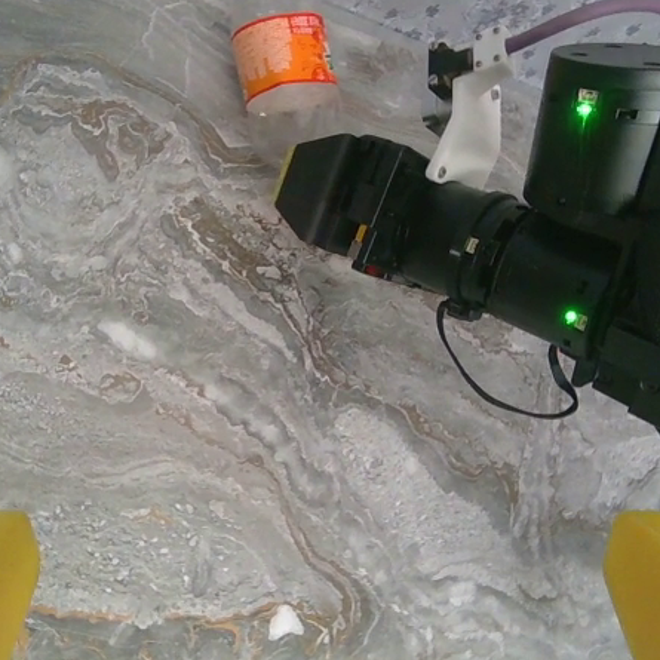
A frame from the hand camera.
- How far is the bottle beyond where the jaws currently end, along the gripper axis (m)? Format: JSON
- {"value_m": 0.305}
- how much up/down does the arm need to go, in the tool frame, to face the bottle straight on
I need it in m. Format: JSON Use signs: + is down.
- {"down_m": -0.065}
- Tell me whether the bottle is left or right of the end effector. Format: JSON
- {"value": "left"}
